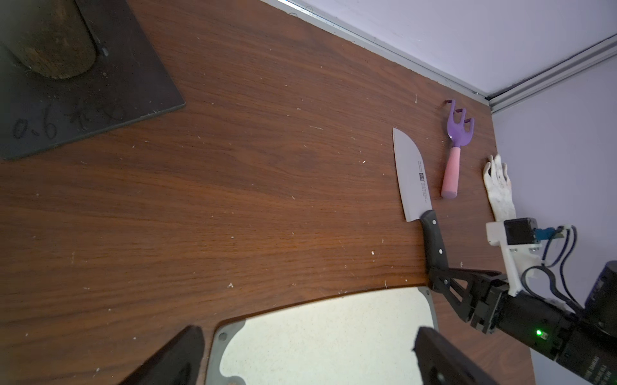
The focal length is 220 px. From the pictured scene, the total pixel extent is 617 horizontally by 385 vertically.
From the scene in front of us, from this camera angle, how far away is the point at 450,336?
363 millimetres

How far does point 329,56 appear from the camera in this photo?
0.342m

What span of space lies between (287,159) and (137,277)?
0.193 meters

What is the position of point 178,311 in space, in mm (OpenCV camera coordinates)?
(-124, 95, 206)

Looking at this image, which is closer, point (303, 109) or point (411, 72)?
point (303, 109)

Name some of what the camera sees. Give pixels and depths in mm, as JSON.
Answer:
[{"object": "knife", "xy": [417, 200], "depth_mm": 377}, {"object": "purple-and-pink plastic fork", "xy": [455, 156], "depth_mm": 421}]

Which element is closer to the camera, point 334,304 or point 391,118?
point 334,304

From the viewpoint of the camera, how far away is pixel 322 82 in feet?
1.075

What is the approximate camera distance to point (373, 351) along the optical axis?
0.292 m

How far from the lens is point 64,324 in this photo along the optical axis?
0.172 m

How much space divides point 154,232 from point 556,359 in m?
0.441

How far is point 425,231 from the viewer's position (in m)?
0.368

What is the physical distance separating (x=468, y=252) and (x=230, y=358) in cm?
44.5

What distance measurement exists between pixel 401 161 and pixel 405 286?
0.194 meters

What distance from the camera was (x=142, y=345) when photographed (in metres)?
0.191

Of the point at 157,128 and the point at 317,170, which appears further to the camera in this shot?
the point at 317,170

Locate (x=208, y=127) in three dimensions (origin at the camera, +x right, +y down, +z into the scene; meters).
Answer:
(-0.113, -0.082, 0.243)

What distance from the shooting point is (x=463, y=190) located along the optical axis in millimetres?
450
